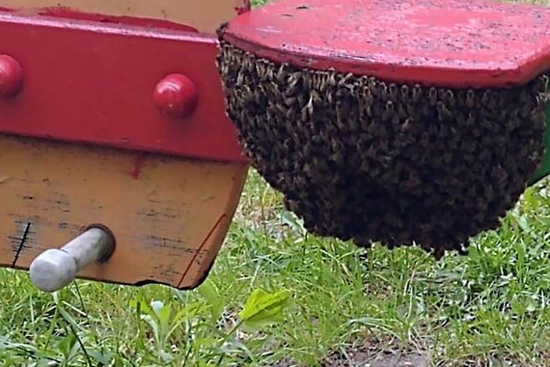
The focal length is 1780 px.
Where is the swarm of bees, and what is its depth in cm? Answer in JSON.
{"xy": [386, 149], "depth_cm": 151.4}
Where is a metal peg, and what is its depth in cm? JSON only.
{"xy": [70, 259], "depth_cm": 164.6}
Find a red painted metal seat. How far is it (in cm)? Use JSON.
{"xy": [411, 37], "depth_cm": 154.4}
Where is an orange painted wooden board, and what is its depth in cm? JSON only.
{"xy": [106, 195], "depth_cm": 175.4}
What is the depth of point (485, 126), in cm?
149.4
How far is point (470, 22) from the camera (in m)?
1.582
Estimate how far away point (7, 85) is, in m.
1.707
